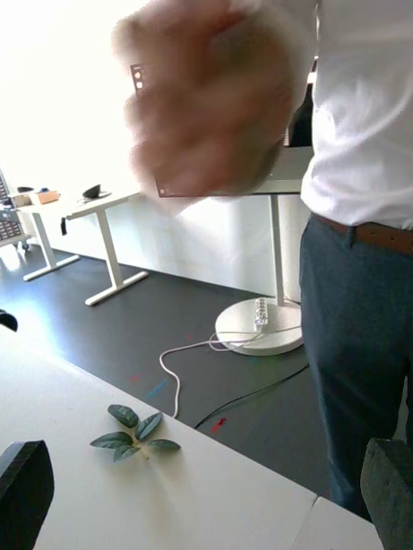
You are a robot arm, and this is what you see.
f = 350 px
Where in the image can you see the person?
(360, 258)
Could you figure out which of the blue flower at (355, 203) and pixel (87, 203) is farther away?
can't see any blue flower
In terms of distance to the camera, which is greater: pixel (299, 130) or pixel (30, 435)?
pixel (299, 130)
